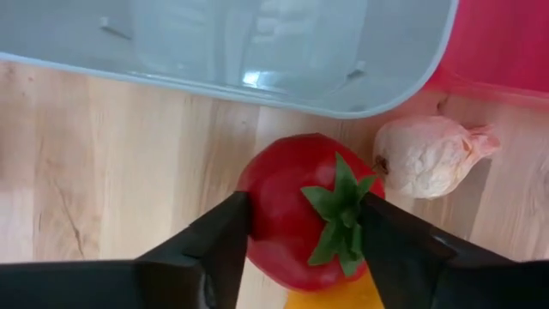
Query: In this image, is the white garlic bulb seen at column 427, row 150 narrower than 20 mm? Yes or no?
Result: No.
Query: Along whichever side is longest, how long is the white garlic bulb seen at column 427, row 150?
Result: 52 mm.
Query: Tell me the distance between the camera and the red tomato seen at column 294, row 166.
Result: 99 mm.
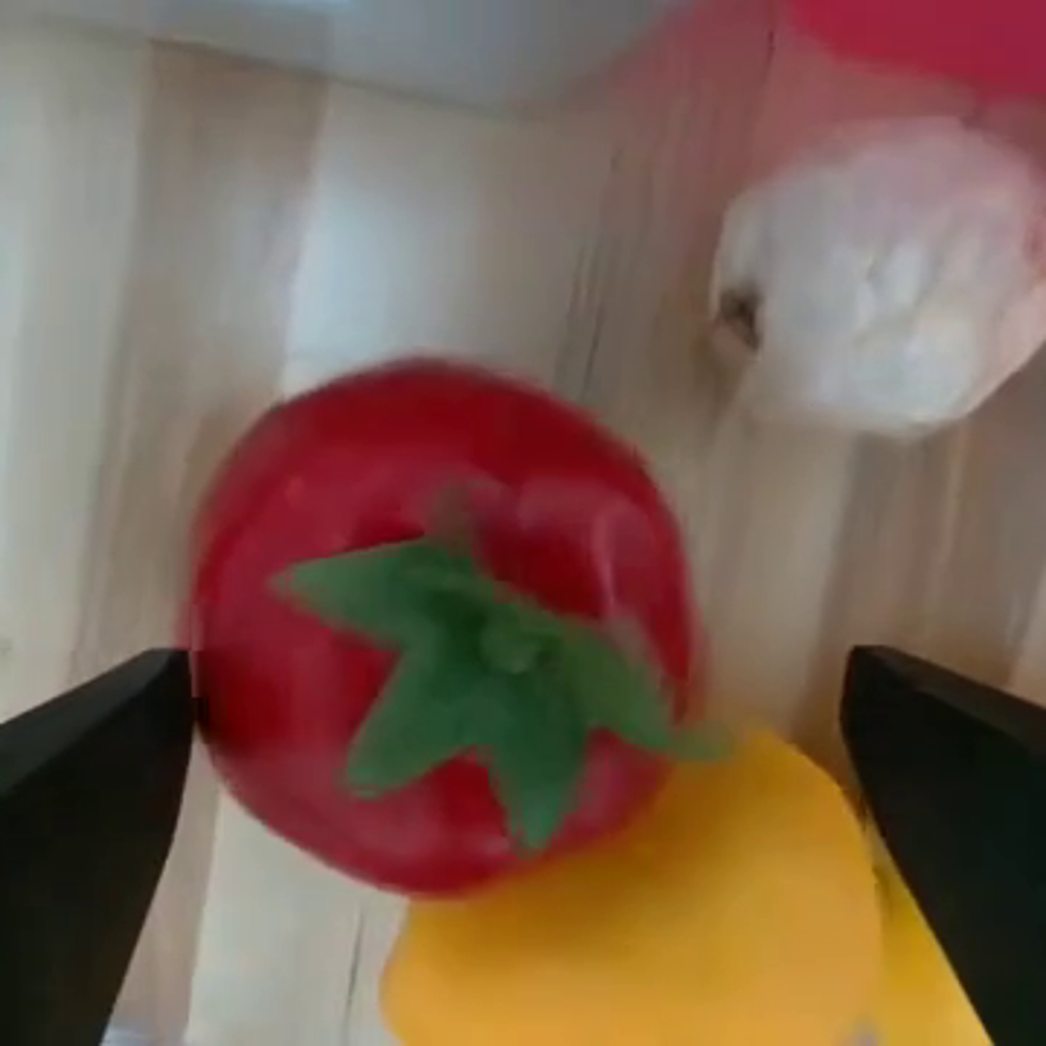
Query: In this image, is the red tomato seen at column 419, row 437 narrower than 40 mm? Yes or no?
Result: No.
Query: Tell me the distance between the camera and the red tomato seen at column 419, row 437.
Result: 102 mm.
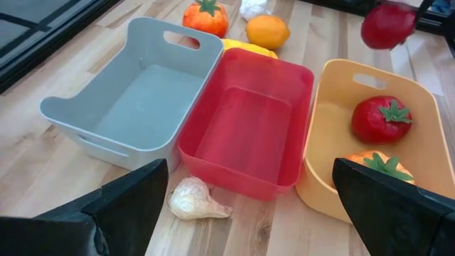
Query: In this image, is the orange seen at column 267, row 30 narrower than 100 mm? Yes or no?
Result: Yes.
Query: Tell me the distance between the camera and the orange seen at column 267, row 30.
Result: 398 mm.
